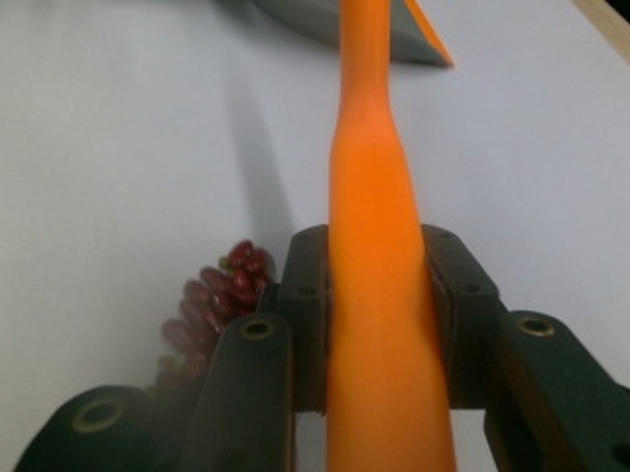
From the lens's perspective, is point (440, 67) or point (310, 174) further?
point (440, 67)

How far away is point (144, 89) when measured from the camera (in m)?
0.23

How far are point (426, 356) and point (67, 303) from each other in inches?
5.30

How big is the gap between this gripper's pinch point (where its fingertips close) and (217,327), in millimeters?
68

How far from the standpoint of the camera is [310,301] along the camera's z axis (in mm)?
76

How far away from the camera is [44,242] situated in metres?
0.17

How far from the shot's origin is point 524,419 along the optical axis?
6.1 cm

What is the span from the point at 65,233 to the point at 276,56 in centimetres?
16.1

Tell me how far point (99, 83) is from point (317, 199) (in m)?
0.13

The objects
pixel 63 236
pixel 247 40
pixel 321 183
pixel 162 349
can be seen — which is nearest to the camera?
pixel 162 349

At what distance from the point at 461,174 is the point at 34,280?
0.652ft

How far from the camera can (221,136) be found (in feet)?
0.70

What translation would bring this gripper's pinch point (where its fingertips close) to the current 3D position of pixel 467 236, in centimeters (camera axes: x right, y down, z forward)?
(5.9, -0.6, 8.9)

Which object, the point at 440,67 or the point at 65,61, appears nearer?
the point at 65,61

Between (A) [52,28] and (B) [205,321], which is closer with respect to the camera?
(B) [205,321]

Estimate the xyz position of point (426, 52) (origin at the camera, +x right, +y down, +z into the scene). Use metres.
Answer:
(0.072, -0.119, 0.271)

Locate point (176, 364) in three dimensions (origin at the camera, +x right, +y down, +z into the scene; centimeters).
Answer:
(-4.7, 4.4, 14.8)

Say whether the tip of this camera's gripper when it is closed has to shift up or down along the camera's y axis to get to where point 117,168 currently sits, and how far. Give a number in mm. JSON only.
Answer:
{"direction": "up", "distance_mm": 37}

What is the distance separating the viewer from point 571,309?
185 mm

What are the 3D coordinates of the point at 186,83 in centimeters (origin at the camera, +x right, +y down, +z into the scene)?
(-7.0, -8.3, 23.5)

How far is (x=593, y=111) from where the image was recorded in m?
0.28

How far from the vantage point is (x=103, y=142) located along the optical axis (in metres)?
0.20

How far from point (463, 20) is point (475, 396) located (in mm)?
336

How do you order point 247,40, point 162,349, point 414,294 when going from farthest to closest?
point 247,40 → point 162,349 → point 414,294

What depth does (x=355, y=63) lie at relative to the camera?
10.1 cm

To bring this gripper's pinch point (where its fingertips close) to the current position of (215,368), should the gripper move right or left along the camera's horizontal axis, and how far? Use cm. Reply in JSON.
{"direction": "left", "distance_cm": 2.8}

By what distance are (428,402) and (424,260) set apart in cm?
2.9
